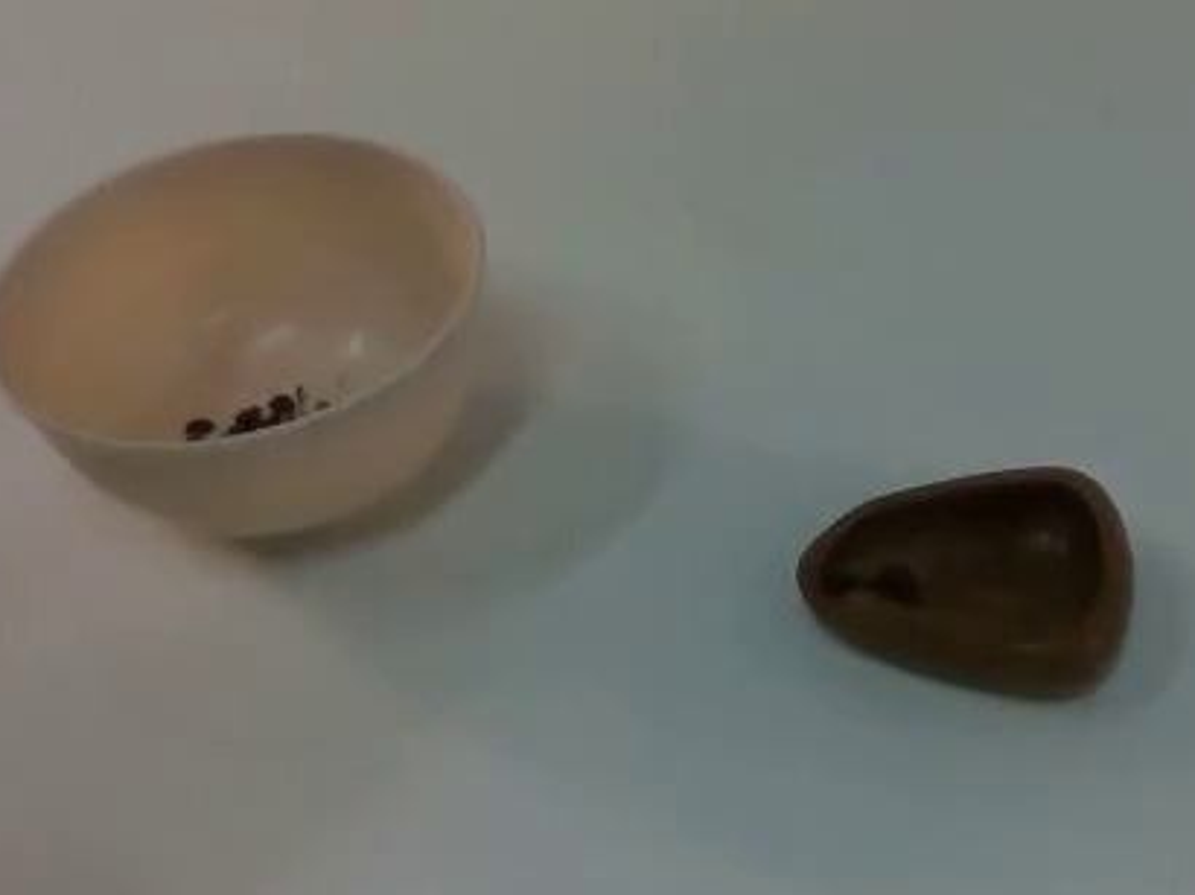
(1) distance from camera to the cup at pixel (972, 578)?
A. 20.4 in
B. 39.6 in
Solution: A
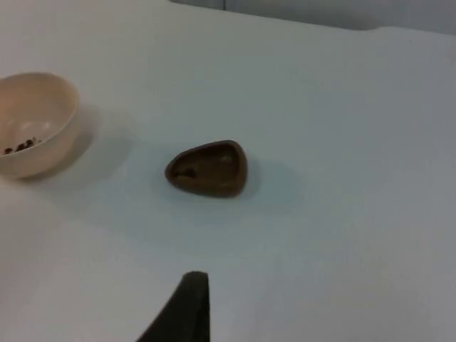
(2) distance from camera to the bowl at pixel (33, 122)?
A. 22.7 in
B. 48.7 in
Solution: A
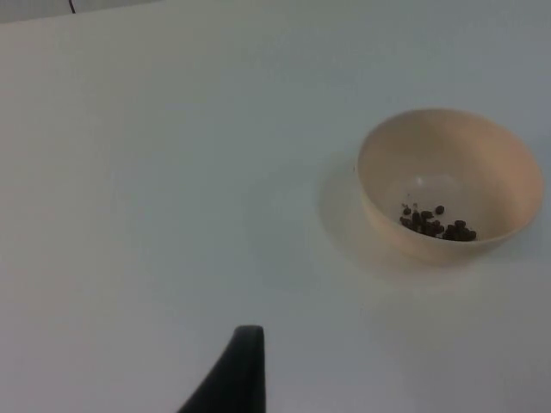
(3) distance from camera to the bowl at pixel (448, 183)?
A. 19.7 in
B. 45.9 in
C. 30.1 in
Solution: A
